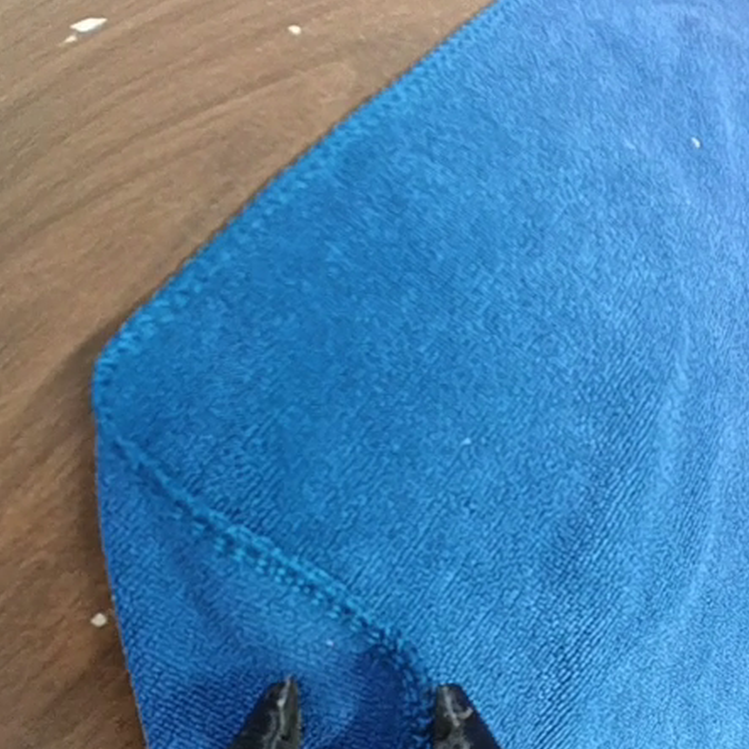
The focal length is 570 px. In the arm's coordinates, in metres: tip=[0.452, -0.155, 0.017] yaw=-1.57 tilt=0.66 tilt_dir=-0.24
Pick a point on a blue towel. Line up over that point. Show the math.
Blue towel: pixel (531, 382)
Where the gripper would land: (359, 702)
Offset right in the image ~ 0.036 m
Offset up in the image ~ 0.064 m
Image right, in the arm's axes = (cos(yaw), sin(yaw)) = (cos(-1.57), sin(-1.57)) = (0.001, -1.000)
Image up, in the arm's axes = (-sin(yaw), cos(yaw)) = (1.000, 0.001)
Move = offset right * image right + offset up * image up = 0.036 * (0.001, -1.000) + 0.064 * (1.000, 0.001) = (0.064, -0.036) m
Goal = tip + move = (0.452, -0.155) + (0.064, -0.036) = (0.516, -0.191) m
Length of the move = sqrt(0.064**2 + (-0.036)**2) = 0.073 m
Lined up before moving (within 0.02 m)? 0.073 >= 0.02, so no
